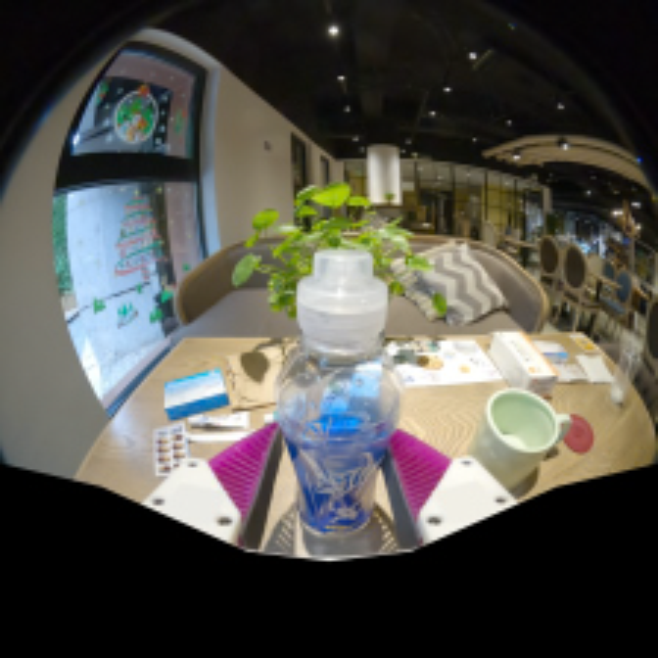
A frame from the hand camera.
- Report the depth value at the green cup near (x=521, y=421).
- In camera coordinates, the green cup near (x=521, y=421) has a depth of 237 mm.
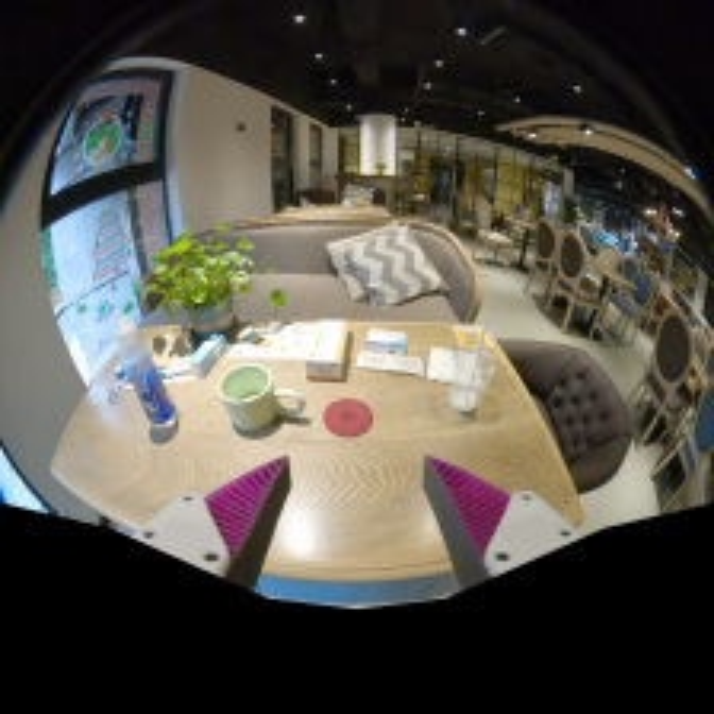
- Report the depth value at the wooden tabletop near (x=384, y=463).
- In camera coordinates, the wooden tabletop near (x=384, y=463) has a depth of 426 mm.
